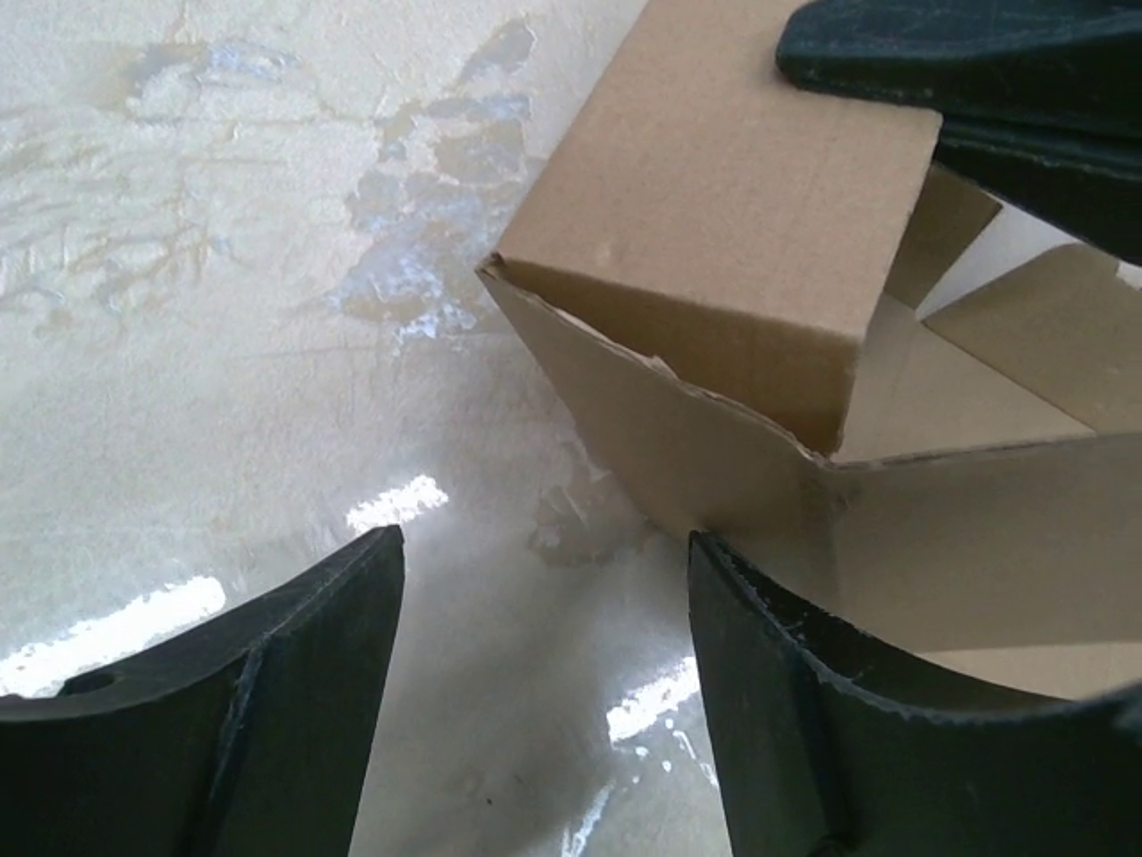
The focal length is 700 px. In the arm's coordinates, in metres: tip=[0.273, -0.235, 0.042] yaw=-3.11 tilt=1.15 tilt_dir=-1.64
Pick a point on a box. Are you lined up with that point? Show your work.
Box: pixel (711, 268)
Where the gripper would land if it went straight down: (519, 565)
Error right in the picture ≈ 0.012 m
Error up in the picture ≈ 0.034 m
Picture right, in the arm's axes = (cos(yaw), sin(yaw)) = (cos(-3.11), sin(-3.11)) = (-1.000, -0.032)
Picture up, in the arm's axes = (-sin(yaw), cos(yaw)) = (0.032, -1.000)
Move = error right × picture right + error up × picture up = 0.012 × (-1.000, -0.032) + 0.034 × (0.032, -1.000) = (-0.011, -0.034) m
Goal = tip + move = (0.273, -0.235) + (-0.011, -0.034) = (0.262, -0.269) m
Length of the move = √((-0.011)² + (-0.034)²) = 0.036 m
Lined up (within 0.02 m)? 0.036 ≥ 0.02, so no
